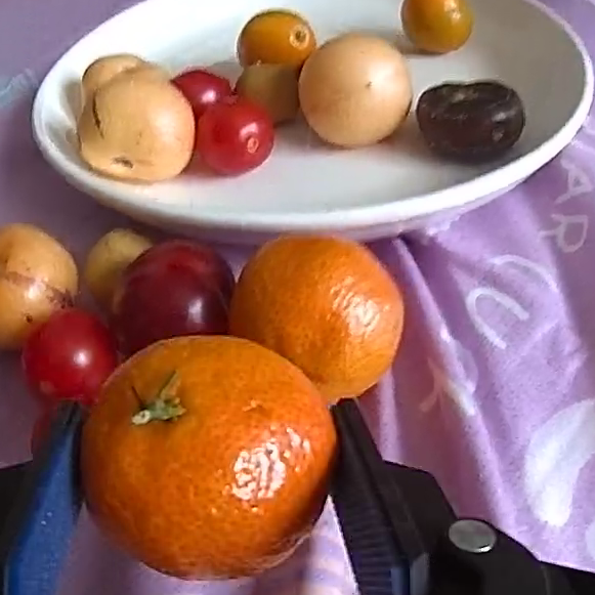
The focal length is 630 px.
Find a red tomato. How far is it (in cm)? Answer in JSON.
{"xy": [69, 356], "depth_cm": 18.1}
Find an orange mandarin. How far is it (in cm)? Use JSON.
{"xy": [207, 457], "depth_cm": 9.6}
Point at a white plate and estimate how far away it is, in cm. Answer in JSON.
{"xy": [376, 186], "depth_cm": 23.4}
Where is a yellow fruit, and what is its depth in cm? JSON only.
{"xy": [17, 285], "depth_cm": 19.8}
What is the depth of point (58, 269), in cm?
20.2
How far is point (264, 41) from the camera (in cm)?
28.2
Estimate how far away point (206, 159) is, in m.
0.25
